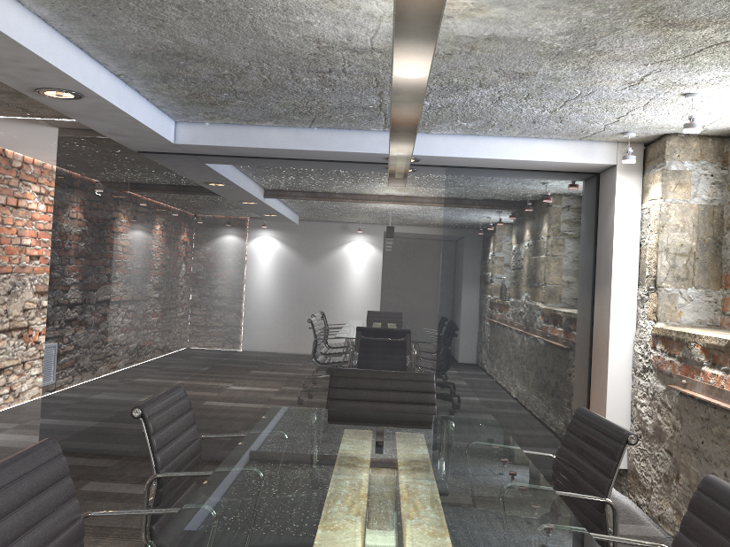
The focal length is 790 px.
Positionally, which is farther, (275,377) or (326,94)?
(275,377)

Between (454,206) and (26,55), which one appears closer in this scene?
(26,55)

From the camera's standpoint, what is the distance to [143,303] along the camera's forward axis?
5200mm

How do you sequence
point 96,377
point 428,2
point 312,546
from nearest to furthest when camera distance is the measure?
point 428,2 → point 312,546 → point 96,377

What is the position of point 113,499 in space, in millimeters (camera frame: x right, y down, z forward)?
(-1337, 1205, 4201)

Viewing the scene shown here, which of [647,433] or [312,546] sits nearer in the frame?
[312,546]

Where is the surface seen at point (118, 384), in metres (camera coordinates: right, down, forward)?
(-1.63, 0.73, 5.20)

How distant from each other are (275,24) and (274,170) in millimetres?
2384

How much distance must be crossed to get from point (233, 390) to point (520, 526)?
363cm

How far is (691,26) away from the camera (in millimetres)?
2642

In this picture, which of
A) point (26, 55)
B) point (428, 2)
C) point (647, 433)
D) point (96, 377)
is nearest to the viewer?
point (428, 2)

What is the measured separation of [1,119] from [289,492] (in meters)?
3.45

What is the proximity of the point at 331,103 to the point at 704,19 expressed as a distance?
1.98 metres

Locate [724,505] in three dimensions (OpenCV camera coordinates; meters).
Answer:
(0.76, 0.49, 1.67)

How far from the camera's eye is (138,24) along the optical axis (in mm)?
2912

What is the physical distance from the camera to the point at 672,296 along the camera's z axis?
14.4 feet

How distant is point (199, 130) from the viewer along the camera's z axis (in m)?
4.79

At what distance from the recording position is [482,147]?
4746 mm

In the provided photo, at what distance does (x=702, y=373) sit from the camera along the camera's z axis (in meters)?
3.66

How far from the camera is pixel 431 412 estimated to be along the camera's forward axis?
11.4 ft

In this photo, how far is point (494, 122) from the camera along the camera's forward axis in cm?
435

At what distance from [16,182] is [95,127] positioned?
701 mm

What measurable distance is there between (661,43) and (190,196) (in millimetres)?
3270
